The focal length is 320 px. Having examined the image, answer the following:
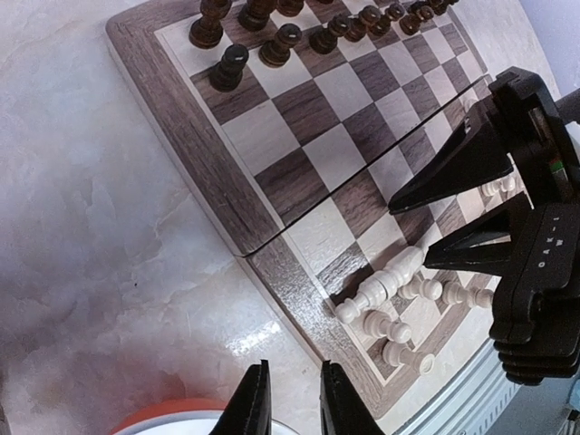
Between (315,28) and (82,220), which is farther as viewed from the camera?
(315,28)

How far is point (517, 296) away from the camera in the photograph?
0.214 feet

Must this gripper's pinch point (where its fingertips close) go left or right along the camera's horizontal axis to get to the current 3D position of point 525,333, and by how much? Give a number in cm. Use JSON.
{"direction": "right", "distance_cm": 5.5}

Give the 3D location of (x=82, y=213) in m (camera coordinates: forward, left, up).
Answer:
(0.139, 0.106, 0.002)

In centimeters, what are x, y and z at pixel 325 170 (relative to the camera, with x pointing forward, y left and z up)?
(16.7, -1.8, 2.5)

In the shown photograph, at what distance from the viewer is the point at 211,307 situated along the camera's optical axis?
164 millimetres

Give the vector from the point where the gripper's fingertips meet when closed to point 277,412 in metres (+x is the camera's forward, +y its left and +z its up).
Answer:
(0.082, 0.010, -0.071)

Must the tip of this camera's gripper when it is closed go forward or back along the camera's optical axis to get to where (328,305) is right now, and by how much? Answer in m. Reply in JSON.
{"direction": "forward", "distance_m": 0.070}

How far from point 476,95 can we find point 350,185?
0.170 meters

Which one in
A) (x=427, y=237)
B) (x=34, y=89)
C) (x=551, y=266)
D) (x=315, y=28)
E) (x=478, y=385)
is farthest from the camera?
(x=478, y=385)

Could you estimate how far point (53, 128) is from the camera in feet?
0.434

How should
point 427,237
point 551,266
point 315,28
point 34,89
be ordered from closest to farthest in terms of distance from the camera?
point 551,266 < point 34,89 < point 315,28 < point 427,237

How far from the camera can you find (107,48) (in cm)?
14.4

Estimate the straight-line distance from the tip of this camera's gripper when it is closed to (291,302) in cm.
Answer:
6.2

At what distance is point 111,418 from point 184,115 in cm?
16.8

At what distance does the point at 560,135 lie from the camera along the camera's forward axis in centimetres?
8.9

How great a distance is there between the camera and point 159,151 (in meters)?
0.156

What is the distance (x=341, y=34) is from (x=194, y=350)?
18.9 cm

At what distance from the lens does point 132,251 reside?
14.9cm

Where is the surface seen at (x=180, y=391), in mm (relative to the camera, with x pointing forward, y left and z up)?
(153, 62, -97)

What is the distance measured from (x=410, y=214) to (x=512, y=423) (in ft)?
1.250

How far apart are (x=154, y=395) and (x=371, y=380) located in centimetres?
12.8

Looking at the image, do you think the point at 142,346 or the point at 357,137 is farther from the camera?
the point at 357,137

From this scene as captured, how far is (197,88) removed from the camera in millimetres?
141

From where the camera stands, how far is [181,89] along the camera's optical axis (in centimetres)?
13.8

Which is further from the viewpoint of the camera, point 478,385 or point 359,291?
point 478,385

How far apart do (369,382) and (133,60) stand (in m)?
0.221
